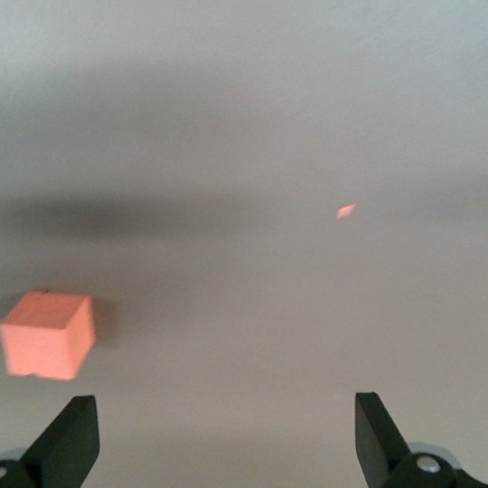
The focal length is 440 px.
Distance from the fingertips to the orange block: 0.305 m.
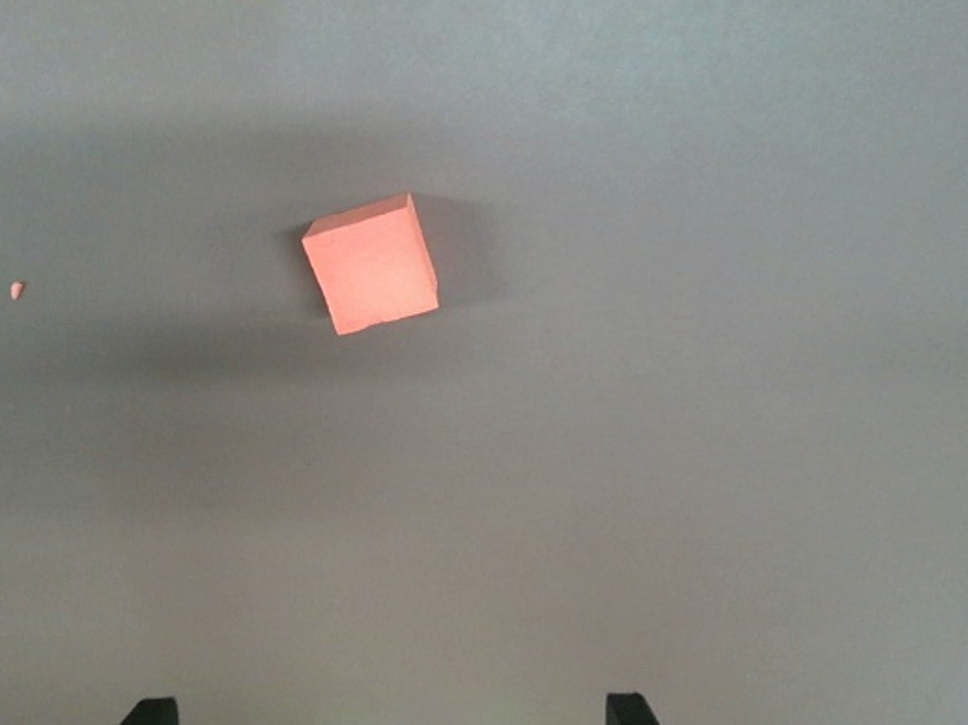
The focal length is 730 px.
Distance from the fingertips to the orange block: 0.293 m.
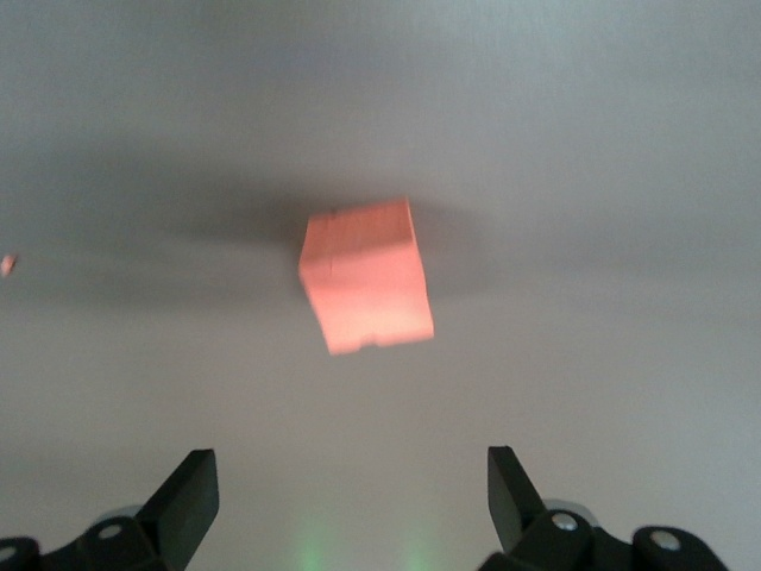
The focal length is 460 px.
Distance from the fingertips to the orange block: 0.102 m.
